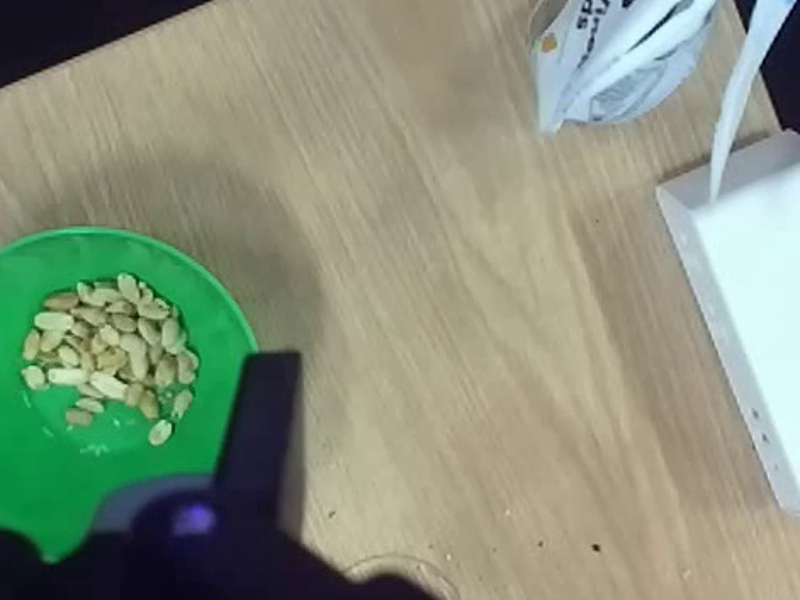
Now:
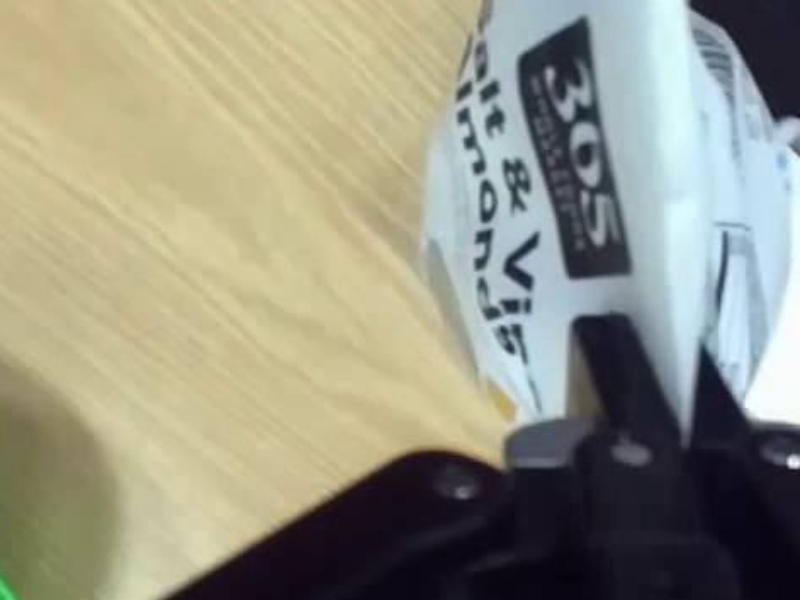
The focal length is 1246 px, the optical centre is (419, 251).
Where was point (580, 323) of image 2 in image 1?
moved
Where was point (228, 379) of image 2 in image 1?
[433, 296]
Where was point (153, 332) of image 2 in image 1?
[399, 240]
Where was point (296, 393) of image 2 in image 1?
[475, 326]
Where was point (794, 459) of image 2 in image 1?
on the gripper
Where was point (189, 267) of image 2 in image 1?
[443, 207]
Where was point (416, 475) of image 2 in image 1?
on the gripper
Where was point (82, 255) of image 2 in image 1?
[376, 166]
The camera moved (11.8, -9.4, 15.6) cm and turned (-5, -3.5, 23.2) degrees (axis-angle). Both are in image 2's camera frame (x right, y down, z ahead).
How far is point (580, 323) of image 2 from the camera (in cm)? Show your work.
Match in image 1: it moved, so can't triangulate
Depth by eye ≈ 16.4 cm
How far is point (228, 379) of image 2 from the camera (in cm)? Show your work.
Match in image 1: (433, 296)
Lens distortion: small
Without the rotation = (433, 296) rotated by (5, 3.5, -23.2) degrees = (502, 166)
Shift in x = 502 - 228 = 274 px
Pixels from centre = 502 - 419 = 83 px
Depth = (focal length * move right - pixels from centre * move ahead) / shift = (1246 * 11.8 - 83 * 15.6) / 274 = (14702.8 - 1294.8) / 274 = 13408 / 274 = 48.9 cm
